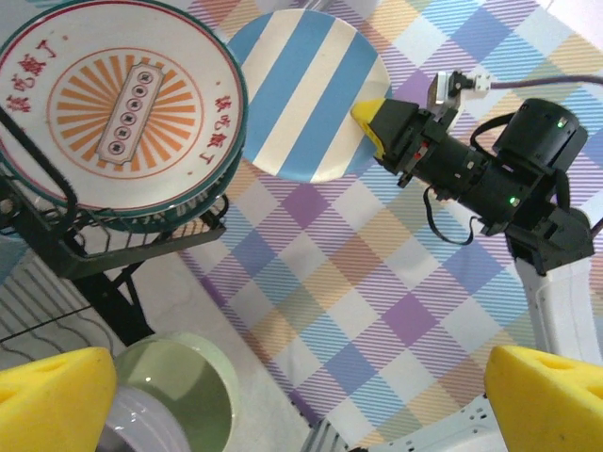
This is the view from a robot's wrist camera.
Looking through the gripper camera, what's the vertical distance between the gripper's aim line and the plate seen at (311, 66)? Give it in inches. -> 2.1 up
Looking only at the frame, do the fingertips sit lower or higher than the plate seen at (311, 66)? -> lower
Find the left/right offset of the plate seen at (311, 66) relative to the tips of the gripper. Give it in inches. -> 0.7 to the right
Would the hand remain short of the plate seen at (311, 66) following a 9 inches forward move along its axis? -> yes
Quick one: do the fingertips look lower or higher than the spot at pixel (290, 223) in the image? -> lower
